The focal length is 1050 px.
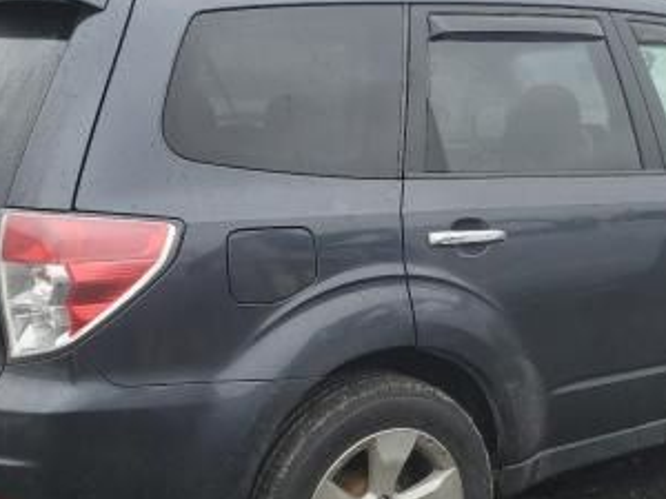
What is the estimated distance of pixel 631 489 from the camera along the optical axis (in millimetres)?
3828

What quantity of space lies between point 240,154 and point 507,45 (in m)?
0.98

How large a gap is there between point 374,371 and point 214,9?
102cm

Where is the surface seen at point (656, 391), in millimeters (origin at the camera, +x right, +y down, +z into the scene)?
(1050, 461, 3330)

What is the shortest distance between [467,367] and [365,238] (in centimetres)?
50

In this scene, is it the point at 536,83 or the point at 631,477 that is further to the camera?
the point at 631,477

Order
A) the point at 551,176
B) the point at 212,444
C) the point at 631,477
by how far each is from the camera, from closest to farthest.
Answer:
the point at 212,444, the point at 551,176, the point at 631,477

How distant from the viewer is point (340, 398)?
2.68m

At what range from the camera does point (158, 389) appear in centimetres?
245

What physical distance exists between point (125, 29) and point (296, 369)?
0.92 meters

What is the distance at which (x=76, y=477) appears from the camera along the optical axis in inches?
95.9

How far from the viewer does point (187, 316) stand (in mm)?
2463

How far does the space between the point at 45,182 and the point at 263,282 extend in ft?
1.79

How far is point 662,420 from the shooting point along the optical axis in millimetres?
3406

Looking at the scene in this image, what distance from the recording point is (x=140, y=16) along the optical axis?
2625mm

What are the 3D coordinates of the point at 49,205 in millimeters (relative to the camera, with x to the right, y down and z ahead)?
(-637, -99, 2441)

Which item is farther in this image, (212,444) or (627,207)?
(627,207)

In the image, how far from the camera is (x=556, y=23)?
326 cm

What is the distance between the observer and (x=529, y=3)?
3219 millimetres

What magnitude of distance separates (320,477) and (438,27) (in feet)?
4.33

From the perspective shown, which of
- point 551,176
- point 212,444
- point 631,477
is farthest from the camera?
point 631,477

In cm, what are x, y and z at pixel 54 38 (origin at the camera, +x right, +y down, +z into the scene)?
(-69, -53, 272)

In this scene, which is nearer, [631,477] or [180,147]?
[180,147]
